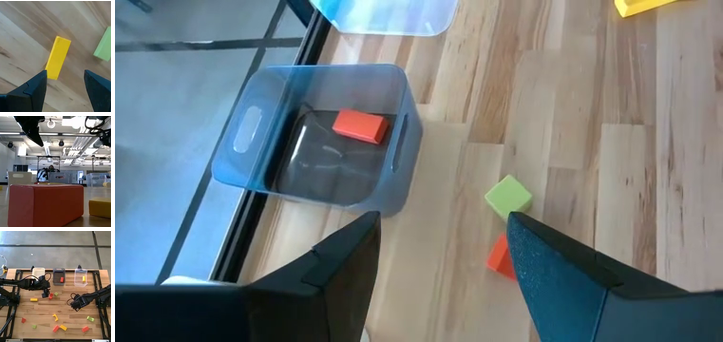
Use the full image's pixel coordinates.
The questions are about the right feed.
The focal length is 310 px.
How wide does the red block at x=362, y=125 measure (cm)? 3.3 centimetres
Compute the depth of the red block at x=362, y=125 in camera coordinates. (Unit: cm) 36.0 centimetres
